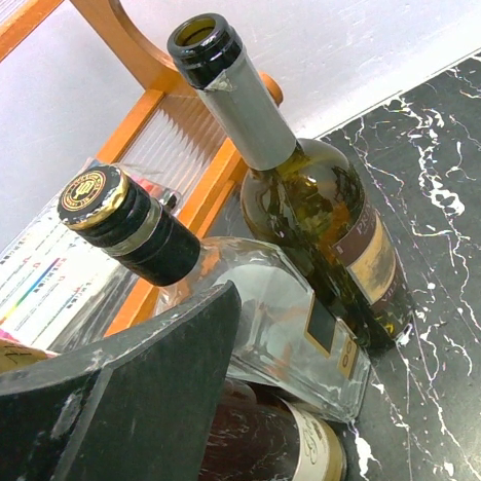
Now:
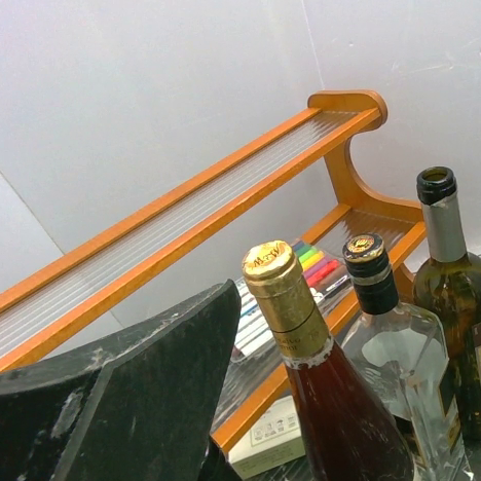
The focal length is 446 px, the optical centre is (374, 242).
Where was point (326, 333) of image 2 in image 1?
hidden
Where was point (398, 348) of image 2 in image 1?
hidden
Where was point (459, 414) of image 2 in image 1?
[352, 331]
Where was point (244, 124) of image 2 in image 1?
out of view
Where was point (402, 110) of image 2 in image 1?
out of view
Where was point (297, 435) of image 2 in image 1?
hidden
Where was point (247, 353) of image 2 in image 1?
[41, 349]
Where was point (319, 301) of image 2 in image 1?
hidden
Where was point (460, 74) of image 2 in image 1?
out of view
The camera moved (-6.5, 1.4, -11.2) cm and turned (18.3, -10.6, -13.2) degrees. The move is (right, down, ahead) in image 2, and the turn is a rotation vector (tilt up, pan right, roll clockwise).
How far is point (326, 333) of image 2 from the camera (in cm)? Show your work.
Same point in image 1: hidden, so can't triangulate
Depth ~ 25.4 cm
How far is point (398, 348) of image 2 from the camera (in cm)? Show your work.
Same point in image 1: hidden, so can't triangulate
Depth ~ 31.6 cm
